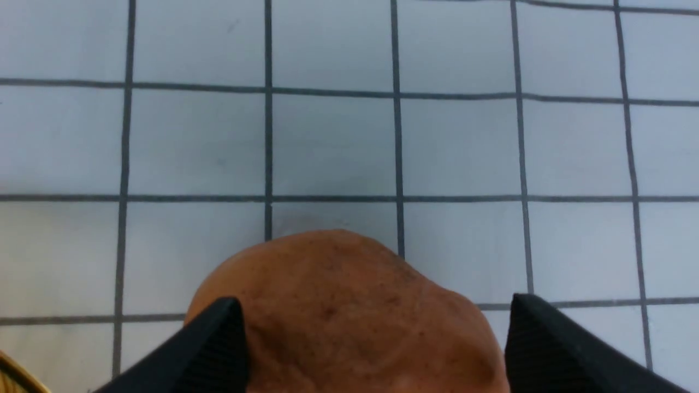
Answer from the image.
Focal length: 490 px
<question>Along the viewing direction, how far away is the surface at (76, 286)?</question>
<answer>Approx. 0.150 metres.</answer>
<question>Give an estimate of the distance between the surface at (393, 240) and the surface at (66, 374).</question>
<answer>Approx. 0.107 metres.</answer>
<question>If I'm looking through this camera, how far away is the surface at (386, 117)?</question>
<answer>Approx. 0.171 metres.</answer>
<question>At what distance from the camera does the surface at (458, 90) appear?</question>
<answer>Approx. 0.176 metres.</answer>
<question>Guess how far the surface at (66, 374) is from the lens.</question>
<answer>Approx. 0.147 metres.</answer>
